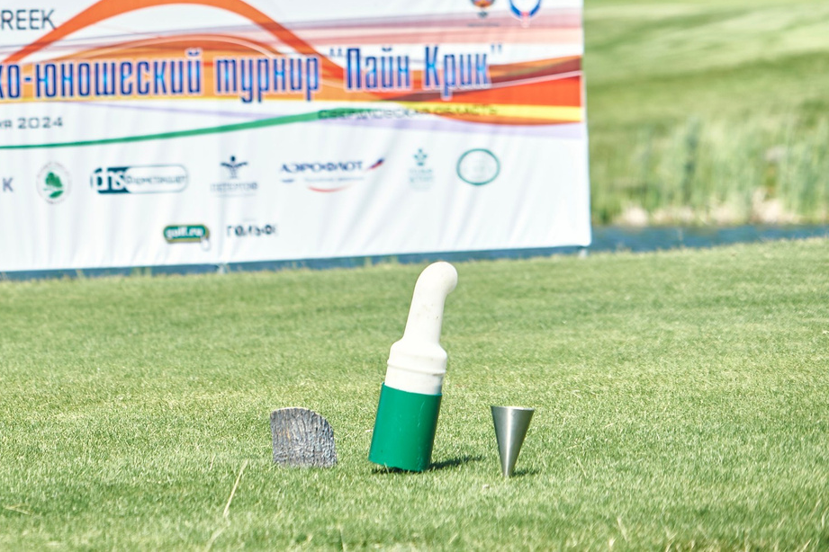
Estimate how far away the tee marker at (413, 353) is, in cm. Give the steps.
Edges: (435, 261), (397, 469)
Actual size parallel to the image plane: about 36.6 cm
Size in pixels = sqrt((435 - 397)^2 + (469 - 261)^2) = 211 px
Focal length: about 5770 px
Depth = focal length * actual size / size in pixels = 5770 * 36.6 / 211 = 1000.9 cm
